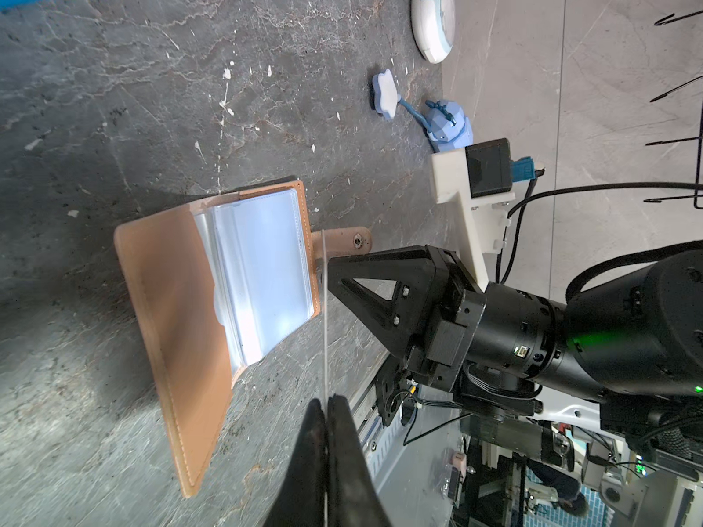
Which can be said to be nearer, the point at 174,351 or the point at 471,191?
the point at 174,351

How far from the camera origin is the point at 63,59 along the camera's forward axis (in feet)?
0.34

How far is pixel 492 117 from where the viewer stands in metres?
0.58

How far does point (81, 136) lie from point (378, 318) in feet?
0.63

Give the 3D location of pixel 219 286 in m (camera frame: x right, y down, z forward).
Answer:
(-0.073, 0.011, 0.157)

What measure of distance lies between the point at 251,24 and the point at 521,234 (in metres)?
0.60

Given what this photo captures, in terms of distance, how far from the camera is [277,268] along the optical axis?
0.20 meters

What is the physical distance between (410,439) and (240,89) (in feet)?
1.60

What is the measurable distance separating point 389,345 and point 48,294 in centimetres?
19.0

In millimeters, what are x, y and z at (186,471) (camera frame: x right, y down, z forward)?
(-65, 76, 114)

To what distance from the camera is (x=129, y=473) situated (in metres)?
0.14

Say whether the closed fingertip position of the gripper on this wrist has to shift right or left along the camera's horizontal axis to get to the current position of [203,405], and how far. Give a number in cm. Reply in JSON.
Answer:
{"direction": "left", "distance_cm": 5.8}

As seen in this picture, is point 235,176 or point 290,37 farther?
point 290,37

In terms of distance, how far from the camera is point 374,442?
14.22 inches

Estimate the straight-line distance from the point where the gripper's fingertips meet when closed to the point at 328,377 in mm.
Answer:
192

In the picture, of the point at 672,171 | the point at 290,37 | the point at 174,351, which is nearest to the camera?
the point at 174,351

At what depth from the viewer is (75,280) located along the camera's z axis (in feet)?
0.37

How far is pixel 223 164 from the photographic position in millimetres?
168

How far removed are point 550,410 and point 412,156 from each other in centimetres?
32.9

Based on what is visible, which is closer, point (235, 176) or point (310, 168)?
point (235, 176)

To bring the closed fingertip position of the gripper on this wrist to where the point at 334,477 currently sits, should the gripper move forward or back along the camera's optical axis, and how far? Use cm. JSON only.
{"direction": "back", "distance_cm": 2.6}

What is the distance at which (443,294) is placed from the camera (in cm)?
20.5

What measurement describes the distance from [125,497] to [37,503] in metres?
0.04

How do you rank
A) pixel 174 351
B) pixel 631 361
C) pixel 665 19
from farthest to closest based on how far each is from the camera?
pixel 665 19 → pixel 631 361 → pixel 174 351

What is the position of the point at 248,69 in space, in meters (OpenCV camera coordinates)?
(-0.066, -0.116, 0.178)

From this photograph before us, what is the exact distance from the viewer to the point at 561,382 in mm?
209

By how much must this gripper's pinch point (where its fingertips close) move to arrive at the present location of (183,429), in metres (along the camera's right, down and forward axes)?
(-0.057, 0.013, 0.016)
